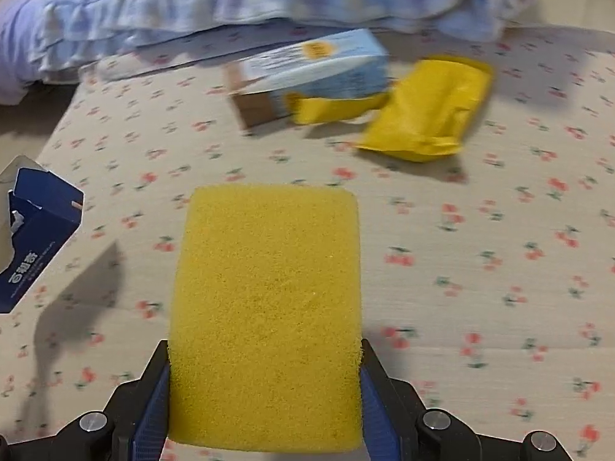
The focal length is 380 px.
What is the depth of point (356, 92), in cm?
26.1
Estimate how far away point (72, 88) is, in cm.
106.4
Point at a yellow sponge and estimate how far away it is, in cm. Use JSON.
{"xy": [264, 342], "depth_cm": 10.7}
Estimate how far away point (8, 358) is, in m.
0.246
